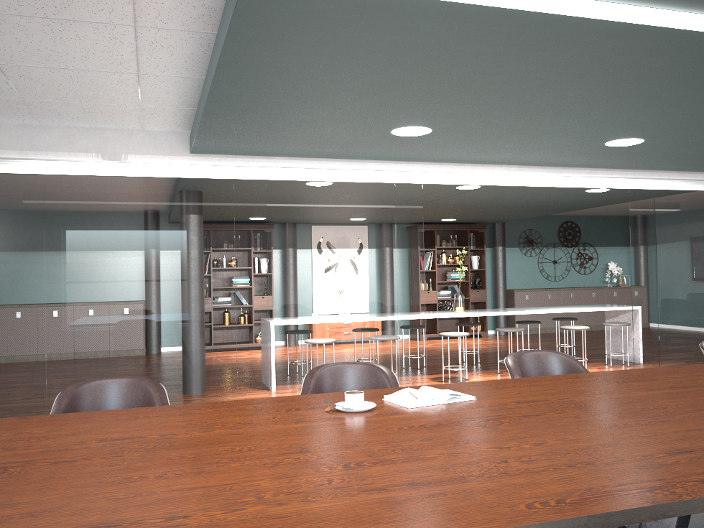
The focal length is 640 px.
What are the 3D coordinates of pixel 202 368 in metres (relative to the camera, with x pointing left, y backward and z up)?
(1.07, -4.58, -0.75)

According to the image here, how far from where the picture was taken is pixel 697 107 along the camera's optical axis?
3.48m

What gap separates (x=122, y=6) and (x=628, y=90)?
7.68 feet

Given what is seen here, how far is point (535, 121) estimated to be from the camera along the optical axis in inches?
147

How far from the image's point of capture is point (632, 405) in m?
2.11

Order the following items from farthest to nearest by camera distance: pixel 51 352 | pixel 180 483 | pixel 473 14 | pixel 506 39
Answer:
pixel 51 352 → pixel 506 39 → pixel 473 14 → pixel 180 483

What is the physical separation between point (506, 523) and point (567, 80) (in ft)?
7.64

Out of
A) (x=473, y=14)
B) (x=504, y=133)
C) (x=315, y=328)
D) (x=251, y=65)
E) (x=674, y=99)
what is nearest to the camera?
(x=473, y=14)

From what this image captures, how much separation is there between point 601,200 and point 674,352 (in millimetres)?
2797

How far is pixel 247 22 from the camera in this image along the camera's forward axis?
2185 mm

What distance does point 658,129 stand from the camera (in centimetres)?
401

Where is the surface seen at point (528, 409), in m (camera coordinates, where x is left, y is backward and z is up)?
(-0.58, -2.09, -0.48)

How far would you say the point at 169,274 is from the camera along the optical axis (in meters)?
4.53

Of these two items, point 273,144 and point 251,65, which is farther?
point 273,144

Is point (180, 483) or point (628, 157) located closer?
point (180, 483)

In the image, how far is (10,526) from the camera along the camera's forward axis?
118 centimetres

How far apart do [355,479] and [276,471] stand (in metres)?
0.20

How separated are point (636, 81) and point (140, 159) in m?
3.14

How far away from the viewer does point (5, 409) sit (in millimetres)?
4199

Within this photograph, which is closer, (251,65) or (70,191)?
(251,65)

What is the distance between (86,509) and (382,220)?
3.93 m

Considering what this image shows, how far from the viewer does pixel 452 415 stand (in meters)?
2.02

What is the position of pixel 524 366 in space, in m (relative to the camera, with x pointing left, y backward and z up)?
(-0.84, -3.10, -0.50)
